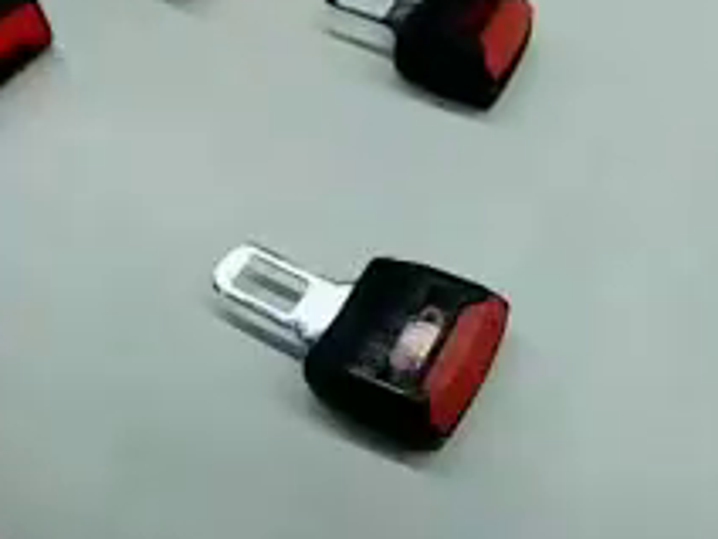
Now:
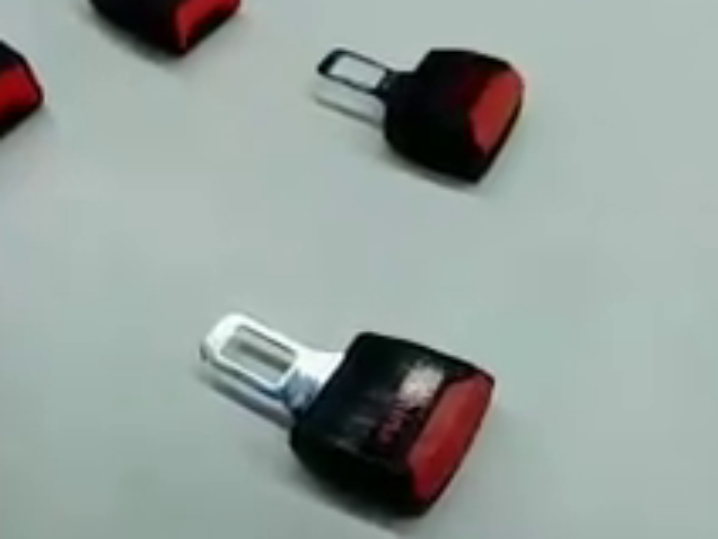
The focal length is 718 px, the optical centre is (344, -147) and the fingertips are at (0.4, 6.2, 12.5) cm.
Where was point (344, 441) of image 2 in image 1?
[359, 369]
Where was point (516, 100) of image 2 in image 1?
[525, 27]
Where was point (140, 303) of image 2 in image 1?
[150, 240]
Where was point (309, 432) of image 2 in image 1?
[323, 362]
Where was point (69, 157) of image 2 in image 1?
[79, 94]
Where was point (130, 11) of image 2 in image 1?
out of view
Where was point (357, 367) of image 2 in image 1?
[370, 293]
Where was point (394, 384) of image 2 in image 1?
[409, 309]
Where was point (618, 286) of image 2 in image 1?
[630, 211]
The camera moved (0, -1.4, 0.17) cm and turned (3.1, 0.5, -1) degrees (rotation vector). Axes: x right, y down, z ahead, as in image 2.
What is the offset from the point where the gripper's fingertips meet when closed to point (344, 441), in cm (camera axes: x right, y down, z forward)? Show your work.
Same point in image 1: (359, 369)
Lens distortion: too large to triangulate
Estimated depth ~ 14.5 cm
Right of the camera ~ 0.0 cm
Down from the camera ~ 15.9 cm
Offset = (right, down, depth) - fingertips = (0.0, 15.9, 14.5) - (0.4, 6.2, 12.5) = (-0.4, 9.7, 2.0) cm
Would the fingertips close on that exact spot? no
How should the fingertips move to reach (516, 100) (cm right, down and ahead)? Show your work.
Same point in image 1: (525, 27)
Lens distortion: too large to triangulate
Estimated depth ~ 28.6 cm
Right of the camera ~ 7.3 cm
Down from the camera ~ 10.5 cm
Offset = (right, down, depth) - fingertips = (7.3, 10.5, 28.6) - (0.4, 6.2, 12.5) = (6.9, 4.3, 16.1) cm
Would the fingertips close on that exact spot? no
